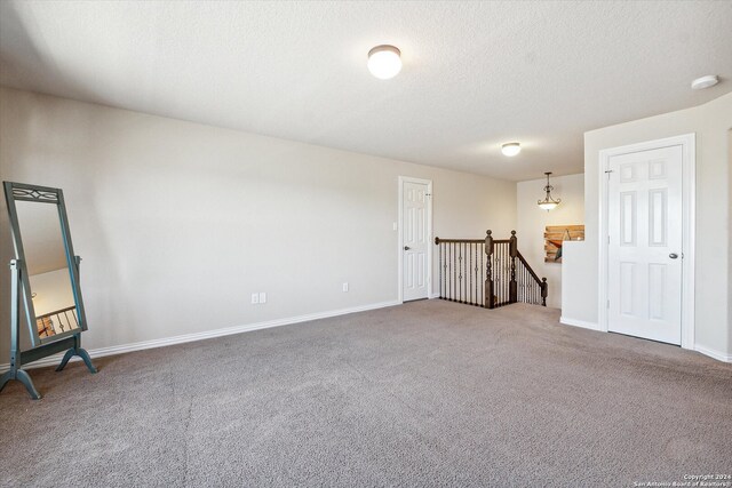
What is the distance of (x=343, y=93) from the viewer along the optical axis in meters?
2.76

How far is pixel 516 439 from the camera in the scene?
171 centimetres

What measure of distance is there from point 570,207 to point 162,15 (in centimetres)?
680

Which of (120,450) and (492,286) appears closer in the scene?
(120,450)

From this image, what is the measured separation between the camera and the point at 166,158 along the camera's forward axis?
10.8ft

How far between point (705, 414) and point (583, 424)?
2.67ft

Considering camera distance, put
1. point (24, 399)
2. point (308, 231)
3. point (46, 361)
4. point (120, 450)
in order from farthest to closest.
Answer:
point (308, 231)
point (46, 361)
point (24, 399)
point (120, 450)

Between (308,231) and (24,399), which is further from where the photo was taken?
(308,231)

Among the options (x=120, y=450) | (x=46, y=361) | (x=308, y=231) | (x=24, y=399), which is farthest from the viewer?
(x=308, y=231)

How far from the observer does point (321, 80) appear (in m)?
2.54

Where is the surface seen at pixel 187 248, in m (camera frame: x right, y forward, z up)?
(-1.89, 3.39, -0.05)

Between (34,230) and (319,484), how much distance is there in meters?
2.85

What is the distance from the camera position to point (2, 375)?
2.37m

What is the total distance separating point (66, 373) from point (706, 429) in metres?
4.41

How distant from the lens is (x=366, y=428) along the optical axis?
183 centimetres

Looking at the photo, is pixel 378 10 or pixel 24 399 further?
pixel 24 399

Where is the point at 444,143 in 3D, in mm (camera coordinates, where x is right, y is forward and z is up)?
(1035, 4254, 1330)

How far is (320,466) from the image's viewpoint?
1.53m

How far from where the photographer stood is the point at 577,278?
3881mm

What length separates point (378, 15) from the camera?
1794 mm

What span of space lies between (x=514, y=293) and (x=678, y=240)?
2315 millimetres

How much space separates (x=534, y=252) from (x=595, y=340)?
3782 millimetres

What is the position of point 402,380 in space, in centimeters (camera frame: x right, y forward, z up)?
(27, 244, -103)
